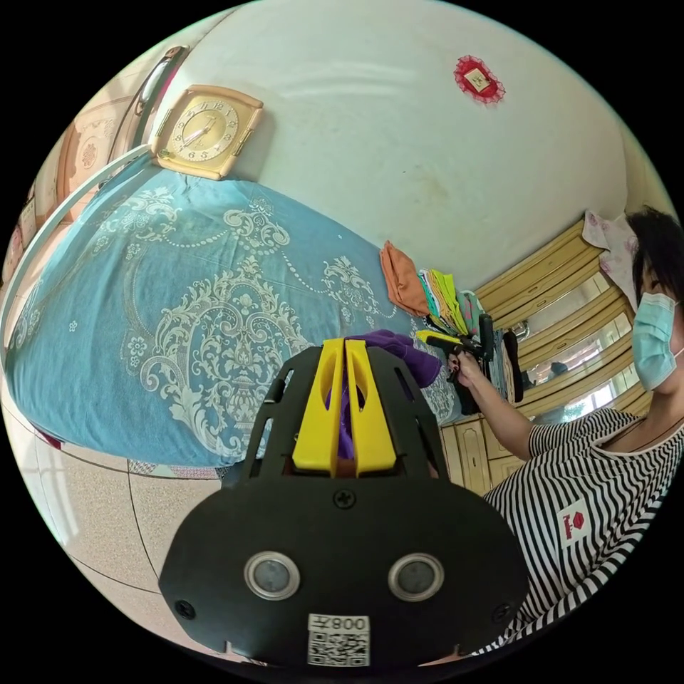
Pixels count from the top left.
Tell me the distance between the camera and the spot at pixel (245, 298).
The camera is separated from the spot at pixel (245, 298) by 470 mm.
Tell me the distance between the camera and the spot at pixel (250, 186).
The camera is separated from the spot at pixel (250, 186) by 654 mm.
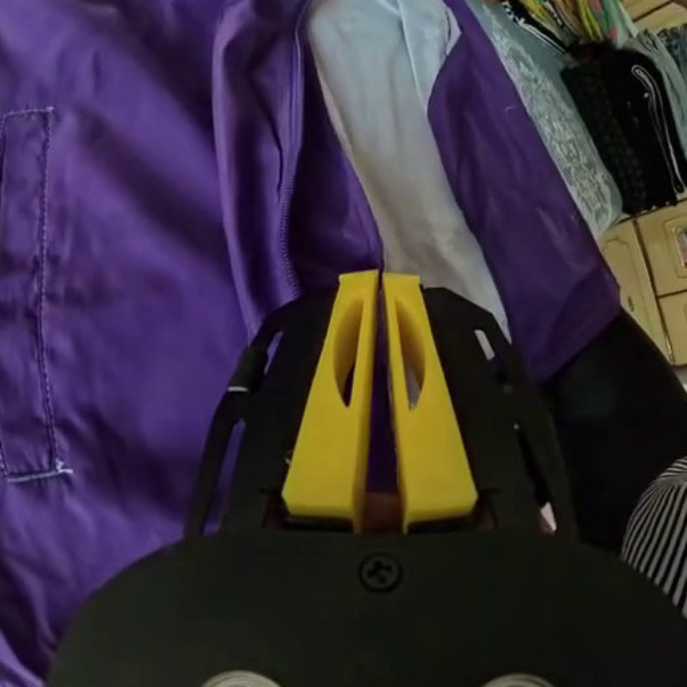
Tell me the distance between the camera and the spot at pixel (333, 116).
The camera is separated from the spot at pixel (333, 116) by 262 mm.
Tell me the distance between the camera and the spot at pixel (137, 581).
The camera is separated from the spot at pixel (137, 581) by 51 mm.
